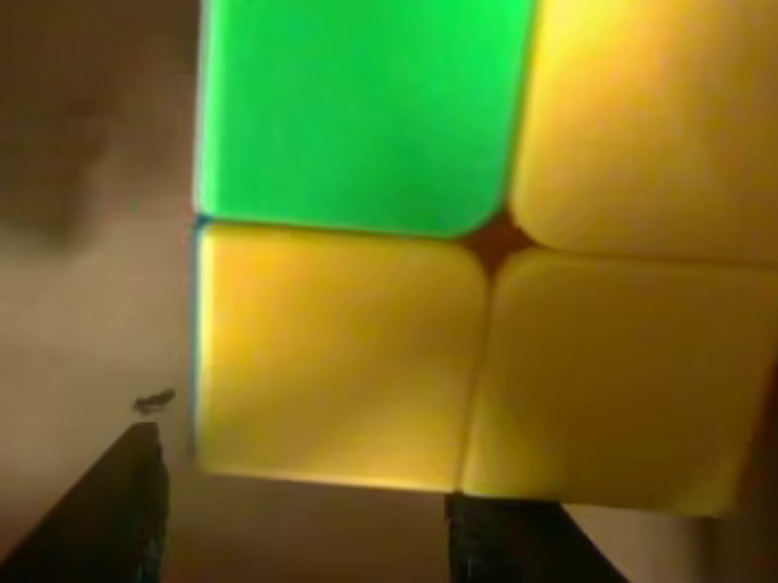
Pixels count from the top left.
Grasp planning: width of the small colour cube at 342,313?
About 0.026 metres
